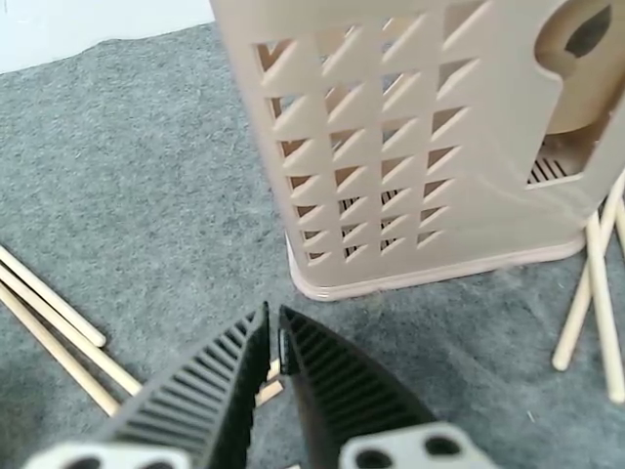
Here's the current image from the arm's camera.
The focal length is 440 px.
Query: I'd like to know which is nearer the camera: the surface at [454, 125] or the surface at [19, 295].
1. the surface at [19, 295]
2. the surface at [454, 125]
Result: 2
Query: I want the depth gap: how far behind the surface at [559, 82] is the surface at [579, 189]?
1. 39 millimeters
2. 58 millimeters
Result: 1
Query: Find the depth of the surface at [202, 321].
1. 44 millimeters
2. 206 millimeters
3. 20 millimeters
4. 95 millimeters
Result: 2
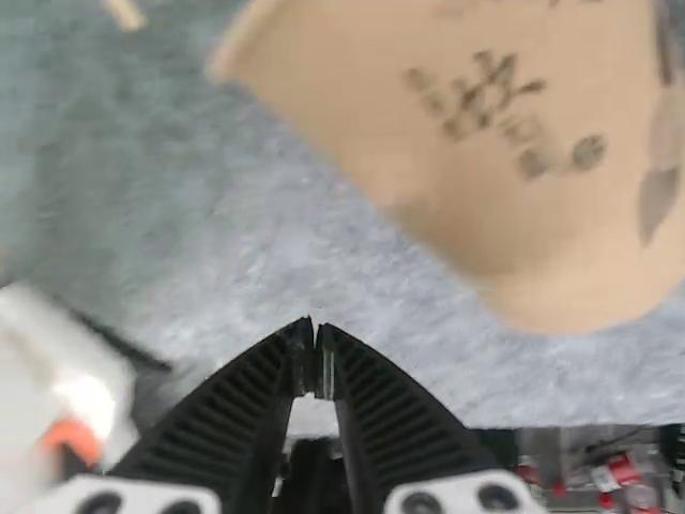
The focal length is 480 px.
Query: I'd like to know which is nearer the camera: the surface at [637, 142] or the surface at [650, 302].
1. the surface at [650, 302]
2. the surface at [637, 142]
Result: 2
Query: I want the depth gap: how far behind the surface at [301, 220] is the surface at [652, 495]?
1. 948 millimeters
2. 1764 millimeters
Result: 1
Query: Find the depth of the surface at [451, 449].
1. 87 millimeters
2. 191 millimeters
Result: 1
